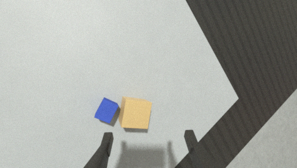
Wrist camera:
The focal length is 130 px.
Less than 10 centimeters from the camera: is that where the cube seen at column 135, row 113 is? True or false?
false

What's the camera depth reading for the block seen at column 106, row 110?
18.5 centimeters

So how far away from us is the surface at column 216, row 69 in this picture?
28.1 centimeters

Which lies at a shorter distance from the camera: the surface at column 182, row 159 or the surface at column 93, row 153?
the surface at column 93, row 153

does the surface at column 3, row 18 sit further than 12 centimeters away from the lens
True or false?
true

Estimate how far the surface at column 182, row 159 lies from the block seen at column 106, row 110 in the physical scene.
18.8 centimeters

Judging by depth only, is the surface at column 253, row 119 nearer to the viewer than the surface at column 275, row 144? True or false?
true

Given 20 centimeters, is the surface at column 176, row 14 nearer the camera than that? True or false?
false

